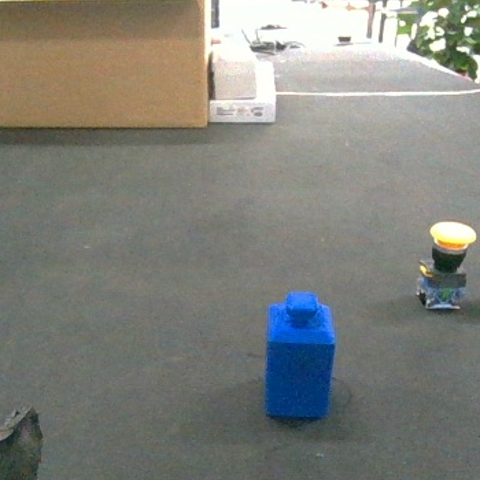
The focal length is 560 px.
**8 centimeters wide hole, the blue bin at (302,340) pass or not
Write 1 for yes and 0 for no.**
1

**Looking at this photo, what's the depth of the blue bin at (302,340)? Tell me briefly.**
Maybe 37.5 centimeters.

